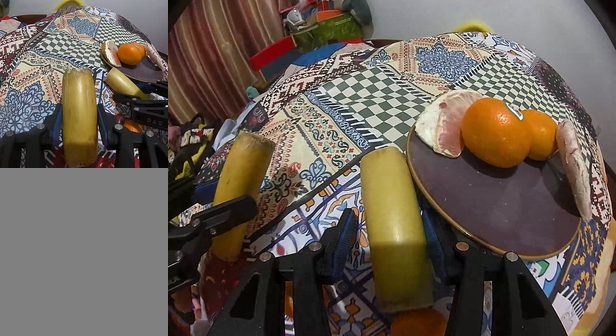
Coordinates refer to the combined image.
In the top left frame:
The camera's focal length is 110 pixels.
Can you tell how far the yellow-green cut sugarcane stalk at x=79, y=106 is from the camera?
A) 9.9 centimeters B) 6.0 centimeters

A

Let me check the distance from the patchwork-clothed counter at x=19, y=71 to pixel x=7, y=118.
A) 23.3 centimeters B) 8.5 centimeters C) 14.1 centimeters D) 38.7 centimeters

B

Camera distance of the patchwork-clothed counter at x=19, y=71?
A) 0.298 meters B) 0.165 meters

B

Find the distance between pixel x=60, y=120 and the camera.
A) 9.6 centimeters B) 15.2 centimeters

A

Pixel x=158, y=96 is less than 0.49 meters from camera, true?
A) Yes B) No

A

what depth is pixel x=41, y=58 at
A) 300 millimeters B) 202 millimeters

B

